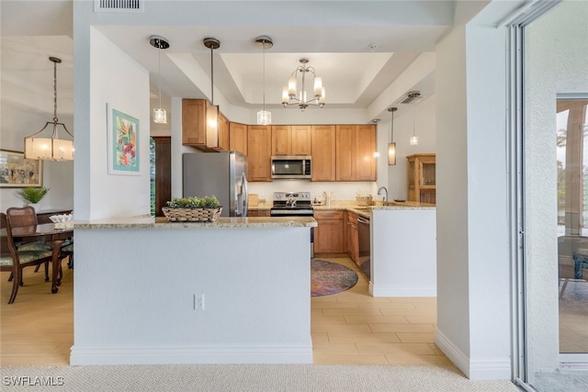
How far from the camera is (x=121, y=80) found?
7.67 feet

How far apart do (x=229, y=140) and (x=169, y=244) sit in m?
3.06

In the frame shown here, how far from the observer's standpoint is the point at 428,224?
3.19 m

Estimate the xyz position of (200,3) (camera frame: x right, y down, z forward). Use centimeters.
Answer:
(-67, -139, 199)

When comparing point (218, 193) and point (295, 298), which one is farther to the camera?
point (218, 193)

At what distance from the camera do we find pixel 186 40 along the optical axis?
219cm

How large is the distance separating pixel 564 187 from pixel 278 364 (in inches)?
93.0

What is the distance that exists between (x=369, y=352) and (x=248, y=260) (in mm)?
1174

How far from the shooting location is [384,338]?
2.31 m

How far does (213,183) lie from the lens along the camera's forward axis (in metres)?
3.81

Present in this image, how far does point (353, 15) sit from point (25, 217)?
4.71 m

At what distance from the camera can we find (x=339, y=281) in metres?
3.70

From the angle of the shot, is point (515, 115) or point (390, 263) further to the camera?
point (390, 263)

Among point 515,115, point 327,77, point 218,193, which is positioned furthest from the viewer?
point 327,77

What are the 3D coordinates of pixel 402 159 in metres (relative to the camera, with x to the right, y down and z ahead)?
(2.37, -0.80, 6.01)

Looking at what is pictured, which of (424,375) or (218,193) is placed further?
(218,193)

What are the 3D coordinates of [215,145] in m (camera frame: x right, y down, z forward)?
(-1.12, -0.72, 3.92)

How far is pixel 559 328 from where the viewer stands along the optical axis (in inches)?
76.4

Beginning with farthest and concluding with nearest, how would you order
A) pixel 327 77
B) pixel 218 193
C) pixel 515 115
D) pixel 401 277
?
pixel 327 77, pixel 218 193, pixel 401 277, pixel 515 115

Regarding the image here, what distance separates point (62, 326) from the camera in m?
2.50

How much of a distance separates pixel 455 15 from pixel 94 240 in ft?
10.0

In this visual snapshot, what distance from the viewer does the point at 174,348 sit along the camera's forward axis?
6.57 ft

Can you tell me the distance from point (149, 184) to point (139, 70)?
108cm
